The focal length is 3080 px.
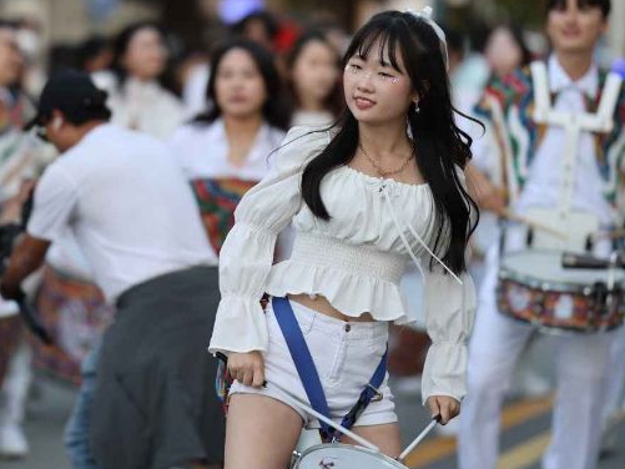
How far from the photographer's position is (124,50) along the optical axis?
19.9m

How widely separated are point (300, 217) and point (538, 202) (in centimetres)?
387

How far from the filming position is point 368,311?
832cm

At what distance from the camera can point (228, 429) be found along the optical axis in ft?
27.4

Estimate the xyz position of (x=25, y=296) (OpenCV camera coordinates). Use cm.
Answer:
(-105, 23, 1128)

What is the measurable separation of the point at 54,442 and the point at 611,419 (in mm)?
2848

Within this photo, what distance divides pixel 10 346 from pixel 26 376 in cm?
61

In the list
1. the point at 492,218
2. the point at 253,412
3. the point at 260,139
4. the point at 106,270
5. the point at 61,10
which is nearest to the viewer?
the point at 253,412

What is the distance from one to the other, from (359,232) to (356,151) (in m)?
0.32

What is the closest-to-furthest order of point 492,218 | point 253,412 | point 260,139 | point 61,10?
1. point 253,412
2. point 260,139
3. point 492,218
4. point 61,10

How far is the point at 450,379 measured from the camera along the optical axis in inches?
338

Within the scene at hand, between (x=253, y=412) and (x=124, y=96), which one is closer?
(x=253, y=412)

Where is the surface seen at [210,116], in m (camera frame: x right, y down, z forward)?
(-0.49, -0.56, 14.64)

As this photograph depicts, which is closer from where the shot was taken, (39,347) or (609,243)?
(609,243)

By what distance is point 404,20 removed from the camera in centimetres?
836

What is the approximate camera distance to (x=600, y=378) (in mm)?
11949

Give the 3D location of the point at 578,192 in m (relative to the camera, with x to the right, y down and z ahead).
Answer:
(1.04, -0.16, 12.11)

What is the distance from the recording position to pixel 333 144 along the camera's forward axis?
8443 mm

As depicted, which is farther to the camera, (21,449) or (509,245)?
(21,449)

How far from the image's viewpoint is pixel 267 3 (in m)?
61.3

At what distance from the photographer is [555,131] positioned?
12074mm

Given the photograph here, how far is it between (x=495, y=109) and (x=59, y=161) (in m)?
2.19

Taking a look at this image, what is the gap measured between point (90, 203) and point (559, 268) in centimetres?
184
